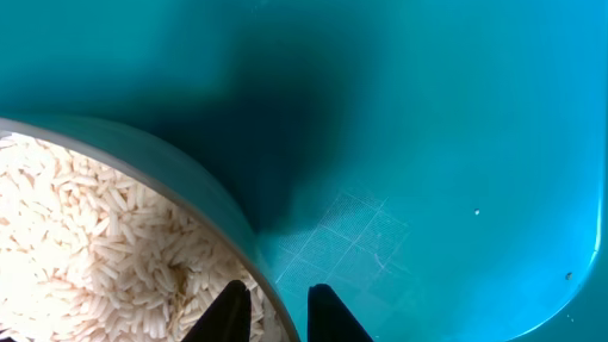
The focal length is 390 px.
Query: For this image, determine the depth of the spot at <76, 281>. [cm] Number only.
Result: 9.2
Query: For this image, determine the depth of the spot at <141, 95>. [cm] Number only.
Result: 9.9
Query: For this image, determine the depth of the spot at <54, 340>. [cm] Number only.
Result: 9.4
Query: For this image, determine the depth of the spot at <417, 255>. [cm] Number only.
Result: 12.1
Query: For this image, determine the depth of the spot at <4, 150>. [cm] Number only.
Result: 9.0
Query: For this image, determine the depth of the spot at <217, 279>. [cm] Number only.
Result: 9.9
